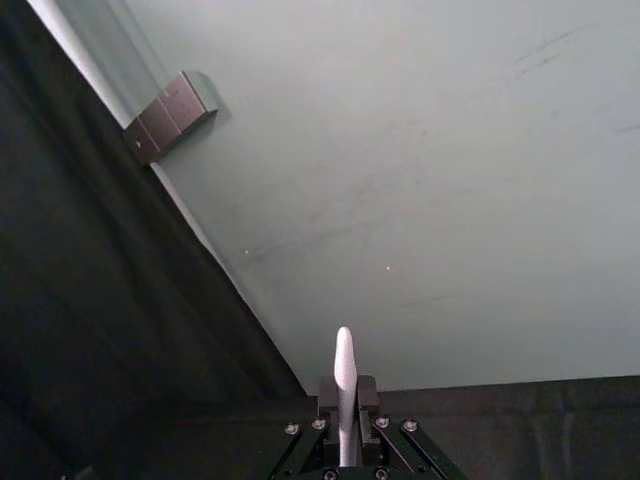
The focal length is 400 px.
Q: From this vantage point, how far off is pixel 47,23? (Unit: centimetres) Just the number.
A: 83.8
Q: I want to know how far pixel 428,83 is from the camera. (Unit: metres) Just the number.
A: 0.602
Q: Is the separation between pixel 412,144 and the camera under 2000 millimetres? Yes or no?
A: yes
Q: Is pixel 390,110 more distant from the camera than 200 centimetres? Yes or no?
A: no
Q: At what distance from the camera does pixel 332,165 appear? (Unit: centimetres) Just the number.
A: 73.8
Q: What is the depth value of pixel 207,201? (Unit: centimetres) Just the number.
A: 92.6
